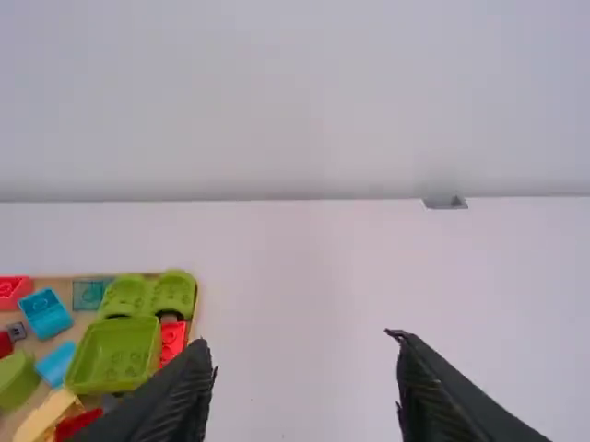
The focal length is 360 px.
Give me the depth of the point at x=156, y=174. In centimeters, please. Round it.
56 cm
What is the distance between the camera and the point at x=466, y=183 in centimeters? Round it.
60 cm
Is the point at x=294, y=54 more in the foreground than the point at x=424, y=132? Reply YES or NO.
YES
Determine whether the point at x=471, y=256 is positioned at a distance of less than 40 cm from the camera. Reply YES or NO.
NO
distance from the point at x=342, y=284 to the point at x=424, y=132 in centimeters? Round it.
27 cm
